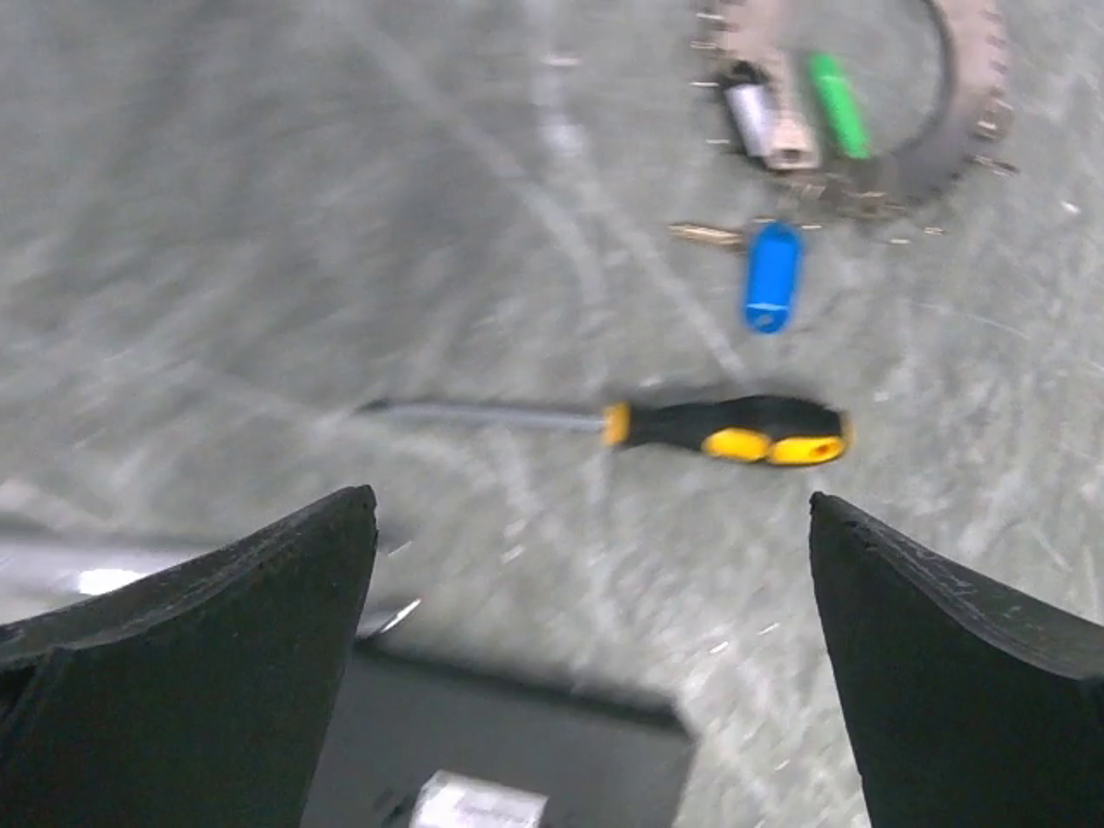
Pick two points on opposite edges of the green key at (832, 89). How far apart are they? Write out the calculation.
Actual size ~ 4.9 cm
Opposite edges: (818, 52), (859, 158)
Size in pixels = sqrt((859 - 818)**2 + (158 - 52)**2) = 114 px
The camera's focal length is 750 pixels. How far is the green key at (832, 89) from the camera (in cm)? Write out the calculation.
Depth = focal length * actual size / size in pixels = 750 * 4.9 / 114 = 32.2 cm
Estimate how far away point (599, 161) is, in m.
0.32
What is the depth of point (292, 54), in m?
0.29
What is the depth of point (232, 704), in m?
0.10
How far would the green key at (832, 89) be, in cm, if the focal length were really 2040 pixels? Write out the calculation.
Depth = focal length * actual size / size in pixels = 2040 * 4.9 / 114 = 87.7 cm
